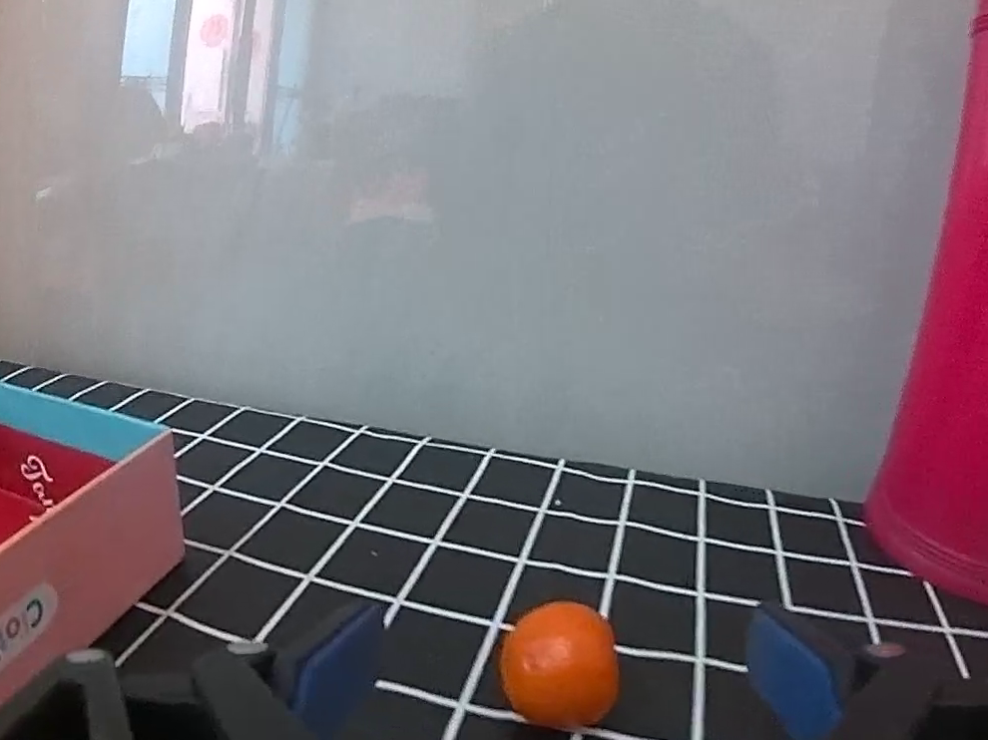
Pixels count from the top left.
### Would the part of the open box at [40, 557] survive a crop that discards the left half of the image?
no

### Say someone nudges the open box at [40, 557] straight away from the middle of the picture. Would it slide right or left?
left

